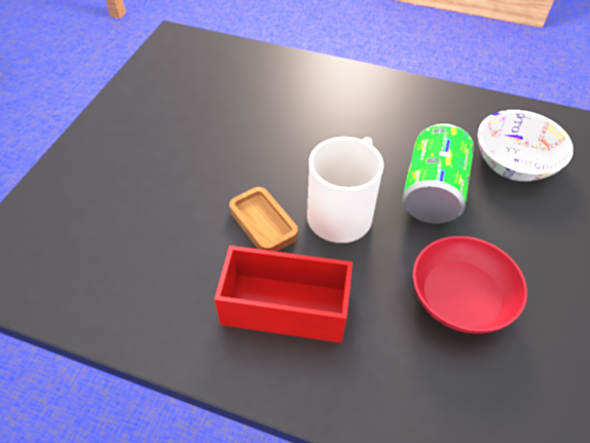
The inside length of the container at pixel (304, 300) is 5.0 inches.
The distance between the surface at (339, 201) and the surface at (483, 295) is 7.7 inches.
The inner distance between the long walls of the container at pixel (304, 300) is 2.4 inches.
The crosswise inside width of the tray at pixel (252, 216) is 1.6 inches.
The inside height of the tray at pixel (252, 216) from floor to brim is 0.3 inches.
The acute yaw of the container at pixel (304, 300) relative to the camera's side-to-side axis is 9°.
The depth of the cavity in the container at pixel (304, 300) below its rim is 2.0 inches.
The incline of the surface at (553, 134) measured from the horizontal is 69°.
